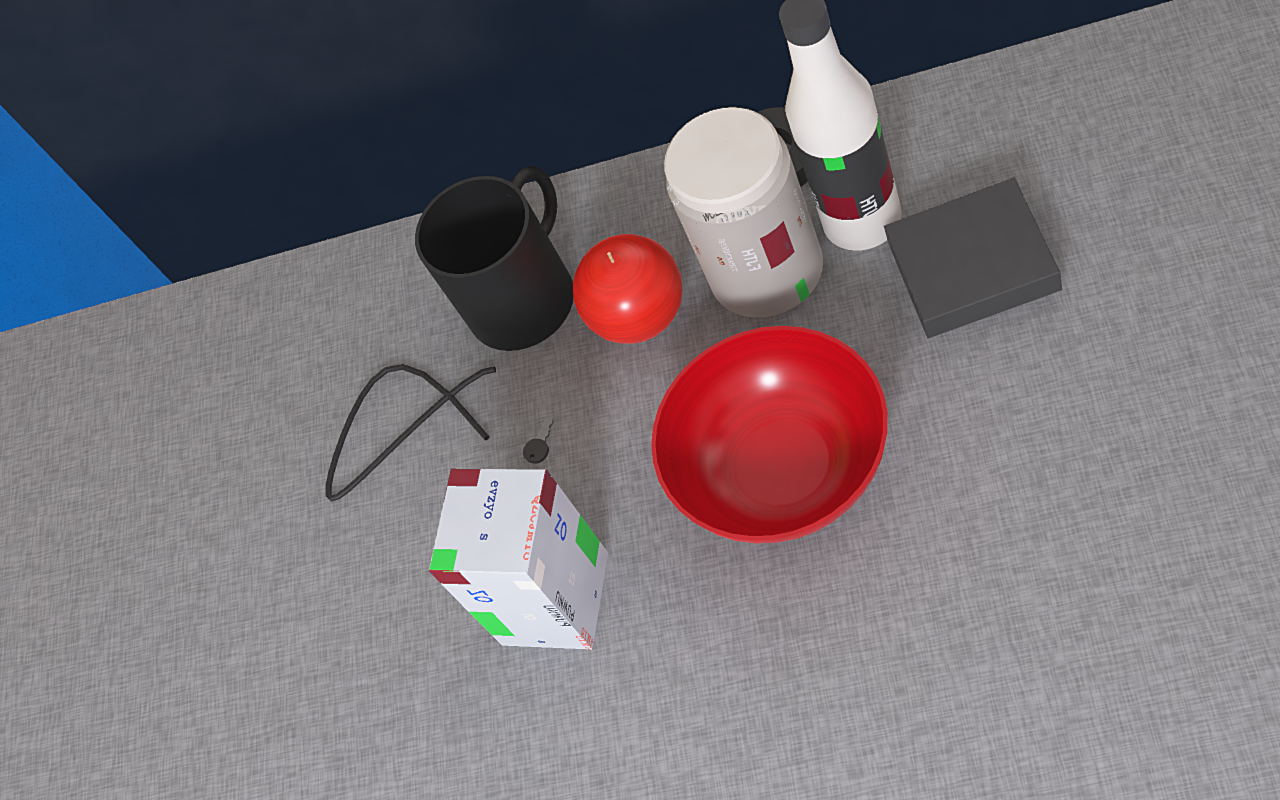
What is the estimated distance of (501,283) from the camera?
1186 mm

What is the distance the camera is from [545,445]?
1207mm

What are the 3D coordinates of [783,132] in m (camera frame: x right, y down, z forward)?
(0.112, -0.208, 1.271)

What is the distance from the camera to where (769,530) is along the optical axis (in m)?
1.109

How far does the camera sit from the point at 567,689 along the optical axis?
3.647ft

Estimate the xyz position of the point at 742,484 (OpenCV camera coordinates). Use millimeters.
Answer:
(72, 59, 1145)

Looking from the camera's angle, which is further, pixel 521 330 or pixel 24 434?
pixel 24 434

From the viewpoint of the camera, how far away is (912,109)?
1265 mm

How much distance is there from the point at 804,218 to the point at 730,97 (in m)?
0.580

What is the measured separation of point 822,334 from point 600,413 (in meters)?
0.185

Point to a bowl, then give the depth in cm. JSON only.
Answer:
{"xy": [770, 434], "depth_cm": 115.8}

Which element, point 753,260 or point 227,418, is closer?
point 753,260

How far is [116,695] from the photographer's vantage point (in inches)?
47.67

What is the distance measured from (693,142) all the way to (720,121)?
0.078 feet

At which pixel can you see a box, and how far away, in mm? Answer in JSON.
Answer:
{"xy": [520, 558], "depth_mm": 1013}

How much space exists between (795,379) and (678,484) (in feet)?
0.379

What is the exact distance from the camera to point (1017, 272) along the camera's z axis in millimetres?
1141

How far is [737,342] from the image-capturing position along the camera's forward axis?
1.147 metres

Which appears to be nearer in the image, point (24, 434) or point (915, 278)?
point (915, 278)
